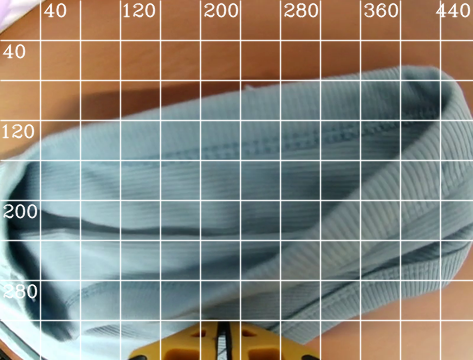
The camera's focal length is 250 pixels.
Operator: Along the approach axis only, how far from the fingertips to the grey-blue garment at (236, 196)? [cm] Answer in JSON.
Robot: {"result_cm": 0.8}
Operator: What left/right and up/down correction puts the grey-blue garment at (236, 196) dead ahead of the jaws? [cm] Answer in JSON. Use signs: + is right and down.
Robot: {"right_cm": -0.1, "down_cm": -5.1}
